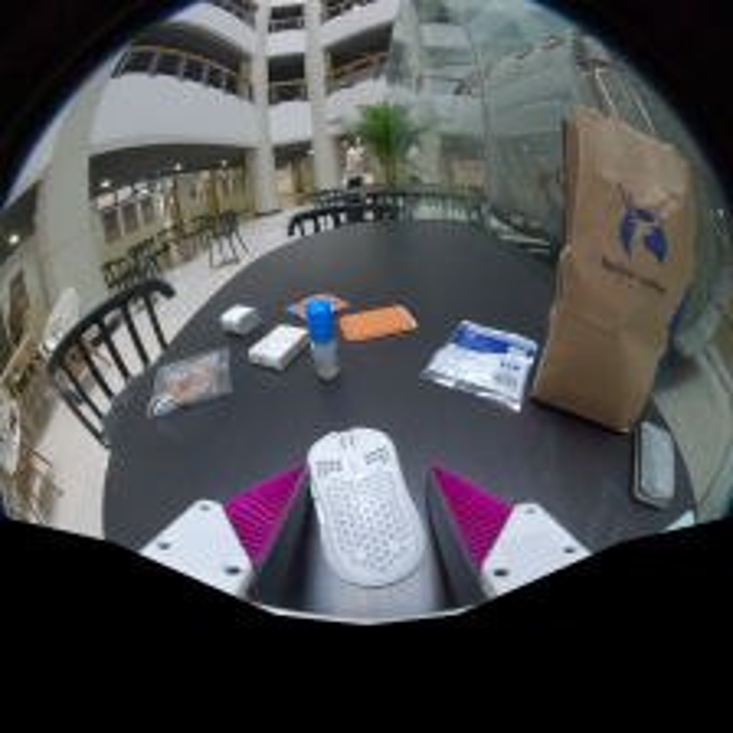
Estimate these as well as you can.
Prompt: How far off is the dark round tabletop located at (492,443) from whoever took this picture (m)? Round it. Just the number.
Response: 0.22

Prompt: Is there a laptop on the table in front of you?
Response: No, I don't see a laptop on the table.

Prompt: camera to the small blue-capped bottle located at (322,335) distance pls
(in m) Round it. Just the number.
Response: 0.27

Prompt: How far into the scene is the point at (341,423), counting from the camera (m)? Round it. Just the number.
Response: 0.25

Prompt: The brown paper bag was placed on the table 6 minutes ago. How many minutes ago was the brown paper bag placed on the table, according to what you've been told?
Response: It was placed there 6 minutes ago.

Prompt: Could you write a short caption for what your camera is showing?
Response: A gripper poised around a white mouse on a cluttered dark table in an atrium.

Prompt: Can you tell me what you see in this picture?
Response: I see a dark table with a white perforated computer mouse between my gripper's fingers, several small items and a brown paper bag further back, and a multi-storey indoor hall with chairs and a green plant behind.

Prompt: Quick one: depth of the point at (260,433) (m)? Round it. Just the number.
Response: 0.25

